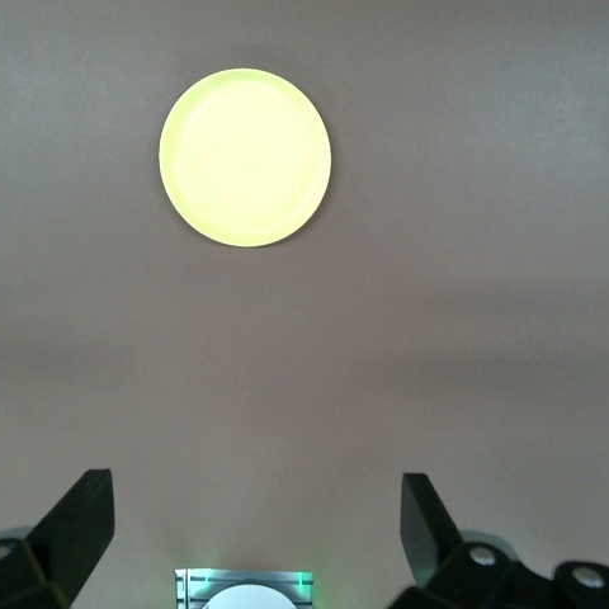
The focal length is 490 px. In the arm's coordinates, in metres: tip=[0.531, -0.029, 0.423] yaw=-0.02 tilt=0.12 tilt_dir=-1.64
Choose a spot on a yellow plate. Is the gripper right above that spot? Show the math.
Yellow plate: at (245, 151)
Spot straight below the gripper: (283, 271)
Gap right in the picture ≈ -0.040 m
Gap up in the picture ≈ 0.135 m
Picture right, in the arm's axes = (cos(yaw), sin(yaw)) = (cos(-0.02), sin(-0.02)) = (1.000, -0.020)
Picture up, in the arm's axes = (-sin(yaw), cos(yaw)) = (0.020, 1.000)
Move = gap right × picture right + gap up × picture up = -0.040 × (1.000, -0.020) + 0.135 × (0.020, 1.000) = (-0.037, 0.136) m
Target = tip + move = (0.531, -0.029) + (-0.037, 0.136) = (0.494, 0.107) m
Distance to move = √((-0.037)² + 0.136²) = 0.141 m
Lined up (within 0.02 m)? 0.141 ≥ 0.02, so no
